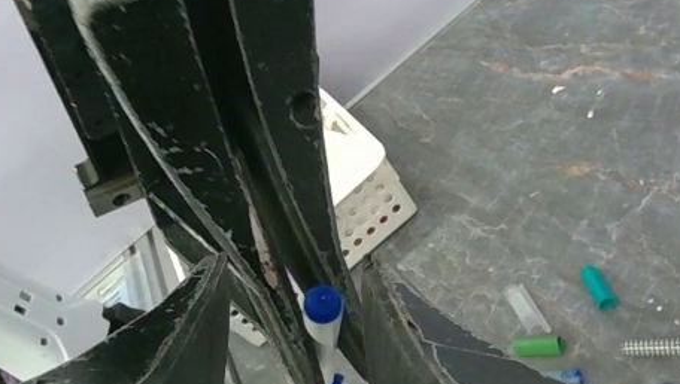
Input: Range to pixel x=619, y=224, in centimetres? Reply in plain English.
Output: Pixel x=619, y=224 appears at a camera distance of 46.8cm.
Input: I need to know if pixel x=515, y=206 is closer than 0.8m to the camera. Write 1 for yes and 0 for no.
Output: 1
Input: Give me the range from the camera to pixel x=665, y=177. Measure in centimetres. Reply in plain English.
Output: Looking through the camera, pixel x=665, y=177 is about 47.1cm away.
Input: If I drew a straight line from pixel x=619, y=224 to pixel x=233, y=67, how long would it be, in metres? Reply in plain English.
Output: A string stretched from pixel x=619, y=224 to pixel x=233, y=67 would measure 0.390m.
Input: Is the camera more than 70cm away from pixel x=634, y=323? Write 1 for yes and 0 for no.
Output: 0
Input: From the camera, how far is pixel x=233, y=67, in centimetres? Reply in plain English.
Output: The z-distance from the camera to pixel x=233, y=67 is 15.2cm.
